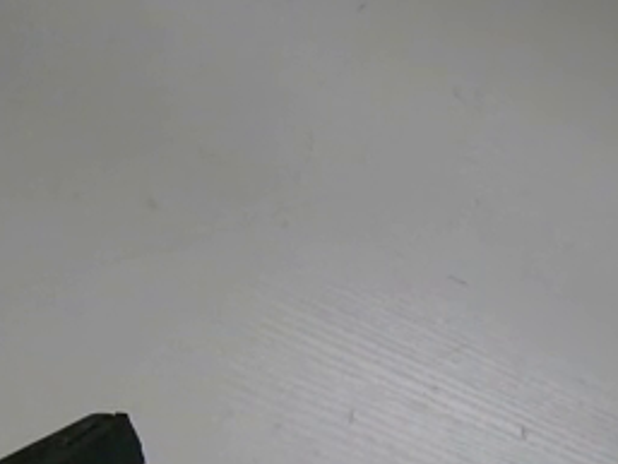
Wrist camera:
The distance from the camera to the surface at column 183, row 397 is 42.0 centimeters.
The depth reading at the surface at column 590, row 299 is 48.0 centimeters.
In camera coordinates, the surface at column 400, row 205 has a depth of 47.0 centimeters.
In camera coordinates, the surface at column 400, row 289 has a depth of 45.7 centimeters.
